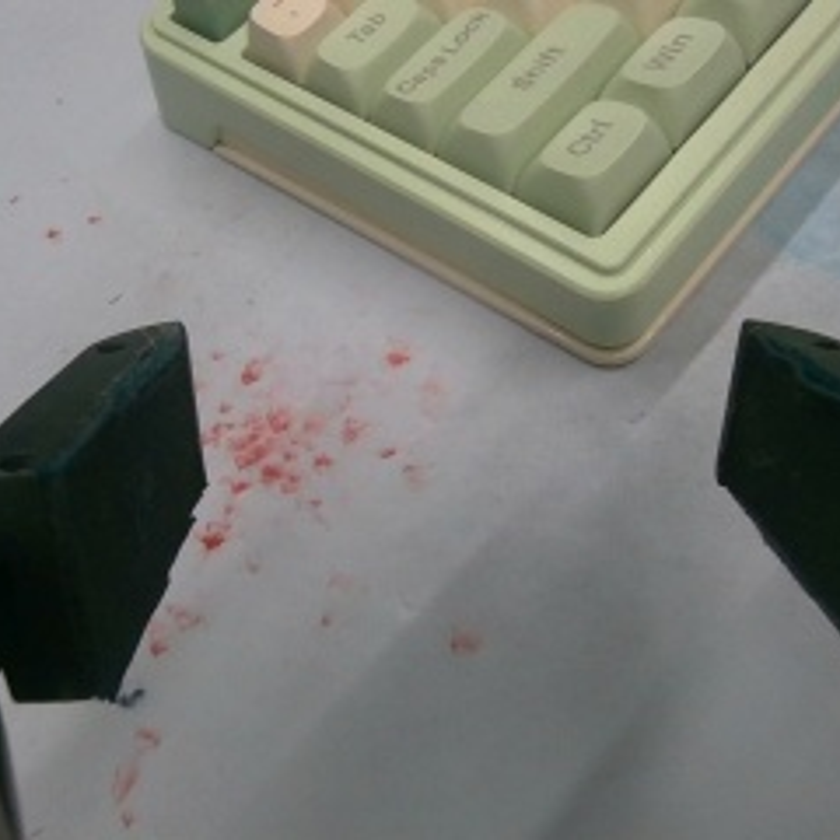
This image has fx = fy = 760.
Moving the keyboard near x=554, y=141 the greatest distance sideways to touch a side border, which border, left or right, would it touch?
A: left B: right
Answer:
A: left
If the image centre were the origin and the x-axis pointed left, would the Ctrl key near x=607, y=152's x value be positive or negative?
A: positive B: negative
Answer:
B: negative
